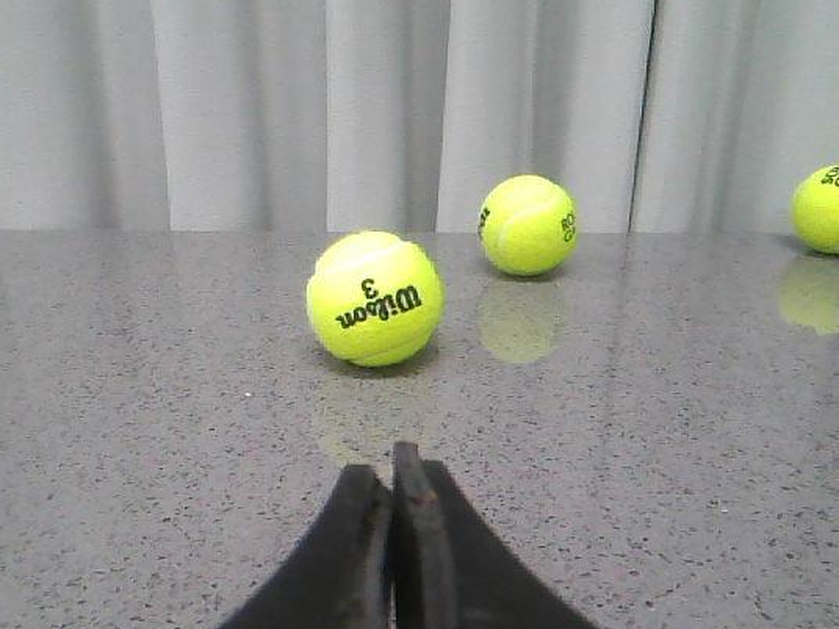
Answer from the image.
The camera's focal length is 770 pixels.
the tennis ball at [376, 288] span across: 2.7 inches.
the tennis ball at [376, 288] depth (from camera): 14.8 inches.
